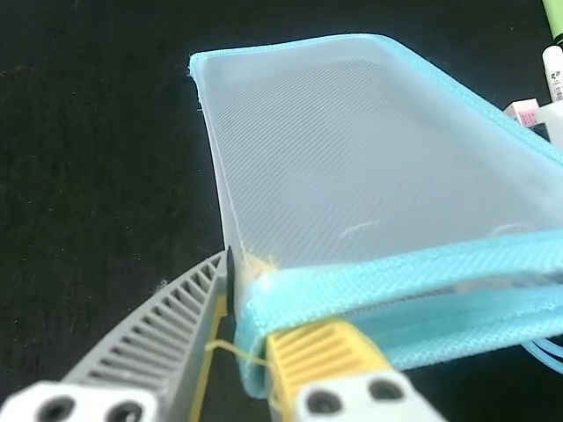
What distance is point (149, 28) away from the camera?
29.2 centimetres

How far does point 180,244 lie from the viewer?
0.797 ft

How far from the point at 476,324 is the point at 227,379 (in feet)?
0.473

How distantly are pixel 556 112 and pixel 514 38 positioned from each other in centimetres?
6.4

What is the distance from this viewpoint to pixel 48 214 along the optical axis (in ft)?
0.827

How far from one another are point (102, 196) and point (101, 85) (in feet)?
0.271

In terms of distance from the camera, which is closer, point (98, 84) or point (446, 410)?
point (446, 410)

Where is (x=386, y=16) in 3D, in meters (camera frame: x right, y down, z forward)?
(0.083, -0.136, 0.288)

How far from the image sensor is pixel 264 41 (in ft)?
0.928

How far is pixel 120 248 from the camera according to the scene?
0.243m

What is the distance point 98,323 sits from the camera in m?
0.230

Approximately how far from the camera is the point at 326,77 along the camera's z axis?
10.36 inches

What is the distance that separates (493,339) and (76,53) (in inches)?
12.02

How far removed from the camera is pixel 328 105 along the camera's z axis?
0.247 meters

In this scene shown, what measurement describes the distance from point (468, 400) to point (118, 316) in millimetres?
201

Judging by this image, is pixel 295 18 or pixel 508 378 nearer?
pixel 508 378

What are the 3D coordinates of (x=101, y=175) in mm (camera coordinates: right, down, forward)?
(-109, -19, 260)

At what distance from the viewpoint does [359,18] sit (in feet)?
0.945

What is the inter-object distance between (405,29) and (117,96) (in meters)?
0.208

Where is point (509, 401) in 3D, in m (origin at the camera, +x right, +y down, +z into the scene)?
(0.131, 0.107, 0.219)
